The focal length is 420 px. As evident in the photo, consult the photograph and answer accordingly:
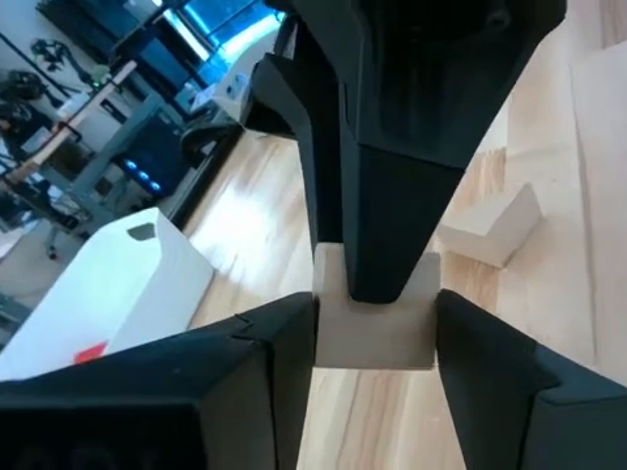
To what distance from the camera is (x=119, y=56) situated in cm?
365.2

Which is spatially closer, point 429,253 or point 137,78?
point 429,253

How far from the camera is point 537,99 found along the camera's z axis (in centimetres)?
30.9

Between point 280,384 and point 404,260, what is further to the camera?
point 404,260

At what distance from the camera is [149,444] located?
0.037m

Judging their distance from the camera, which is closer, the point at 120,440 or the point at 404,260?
the point at 120,440

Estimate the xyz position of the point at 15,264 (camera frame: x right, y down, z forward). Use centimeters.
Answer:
(-261.9, 25.8, 380.0)

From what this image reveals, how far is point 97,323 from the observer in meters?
0.453

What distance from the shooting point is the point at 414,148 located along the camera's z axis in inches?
3.65

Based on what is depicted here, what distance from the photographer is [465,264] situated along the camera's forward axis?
25.1 cm

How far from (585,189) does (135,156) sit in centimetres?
349.1

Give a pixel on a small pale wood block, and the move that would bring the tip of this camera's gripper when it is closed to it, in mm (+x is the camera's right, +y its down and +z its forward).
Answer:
[374,332], offset (0, 3, -7)

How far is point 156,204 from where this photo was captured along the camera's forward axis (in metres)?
3.580

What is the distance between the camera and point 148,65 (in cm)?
379.3

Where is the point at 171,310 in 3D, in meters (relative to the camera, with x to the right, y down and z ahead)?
(-0.125, 0.067, 0.380)

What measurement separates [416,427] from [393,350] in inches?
4.98

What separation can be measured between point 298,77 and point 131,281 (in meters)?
0.420

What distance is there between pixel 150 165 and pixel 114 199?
50.7cm
